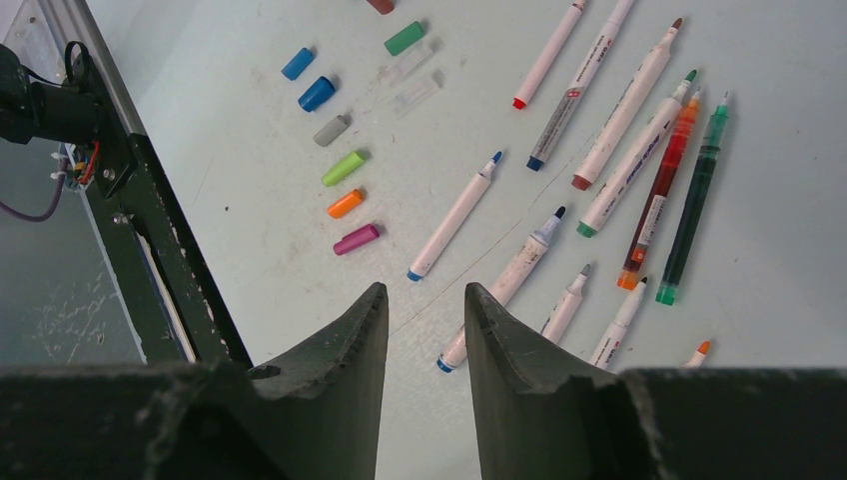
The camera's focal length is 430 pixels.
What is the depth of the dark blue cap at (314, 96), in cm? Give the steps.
Real span ≈ 3.3 cm
Endpoints: (303, 108), (330, 81)
Apparent span = √((330 − 303)² + (108 − 81)²) = 38 px
Distance from the camera = focal length × real span / apparent span = 430 × 3.3 / 38 = 37.3 cm
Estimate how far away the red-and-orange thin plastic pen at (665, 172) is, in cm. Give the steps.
Real span ≈ 11.9 cm
Endpoints: (625, 288), (694, 94)
Apparent span = √((694 − 625)² + (288 − 94)²) = 206 px
Distance from the camera = focal length × real span / apparent span = 430 × 11.9 / 206 = 24.8 cm
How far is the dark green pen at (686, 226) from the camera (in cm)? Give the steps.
Real span ≈ 12.5 cm
Endpoints: (664, 303), (727, 92)
Apparent span = √((727 − 664)² + (303 − 92)²) = 220 px
Distance from the camera = focal length × real span / apparent span = 430 × 12.5 / 220 = 24.4 cm
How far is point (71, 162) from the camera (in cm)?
57.8
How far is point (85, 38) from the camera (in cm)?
56.2
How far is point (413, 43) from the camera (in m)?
0.336
